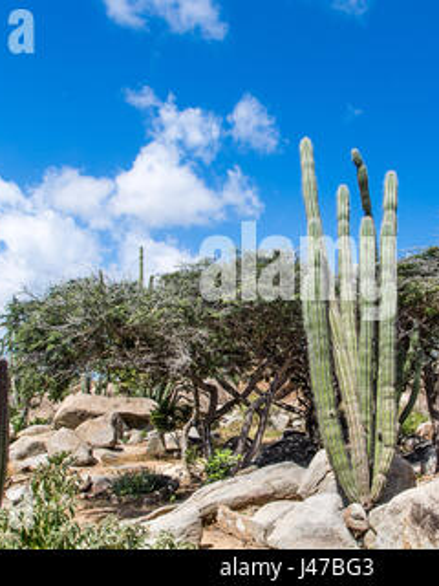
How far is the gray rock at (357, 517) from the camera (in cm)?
621.3
